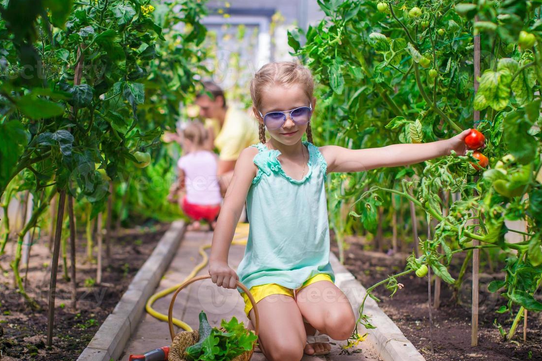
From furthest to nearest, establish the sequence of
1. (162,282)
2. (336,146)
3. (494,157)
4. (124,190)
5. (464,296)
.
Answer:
(124,190)
(162,282)
(464,296)
(336,146)
(494,157)

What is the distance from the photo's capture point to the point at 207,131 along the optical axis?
20.3ft

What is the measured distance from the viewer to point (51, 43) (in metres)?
2.18

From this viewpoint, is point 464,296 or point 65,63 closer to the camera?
point 65,63

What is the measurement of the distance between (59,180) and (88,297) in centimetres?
129

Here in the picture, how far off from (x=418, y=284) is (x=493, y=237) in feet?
6.08

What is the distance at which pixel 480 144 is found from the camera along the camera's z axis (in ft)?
7.31

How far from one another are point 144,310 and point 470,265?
82.1 inches

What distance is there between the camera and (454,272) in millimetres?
3736

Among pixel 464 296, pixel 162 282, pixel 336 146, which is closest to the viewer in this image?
pixel 336 146

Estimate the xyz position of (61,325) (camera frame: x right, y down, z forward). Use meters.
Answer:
(-1.00, 0.69, 2.83)

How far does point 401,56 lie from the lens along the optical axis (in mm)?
2643

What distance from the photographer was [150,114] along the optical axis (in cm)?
406

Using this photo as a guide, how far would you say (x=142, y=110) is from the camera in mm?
3844

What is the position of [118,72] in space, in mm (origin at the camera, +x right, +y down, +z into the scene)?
(-633, -448, 2501)

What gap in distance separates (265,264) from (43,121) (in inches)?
42.8

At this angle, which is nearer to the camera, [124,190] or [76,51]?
[76,51]

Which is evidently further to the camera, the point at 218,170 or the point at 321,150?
the point at 218,170

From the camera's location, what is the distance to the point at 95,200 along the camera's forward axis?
97.9 inches

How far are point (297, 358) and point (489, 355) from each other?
2.48ft

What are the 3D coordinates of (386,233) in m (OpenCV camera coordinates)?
(1.04, 0.48, 5.47)

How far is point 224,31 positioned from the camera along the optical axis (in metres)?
8.54

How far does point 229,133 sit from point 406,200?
100 inches
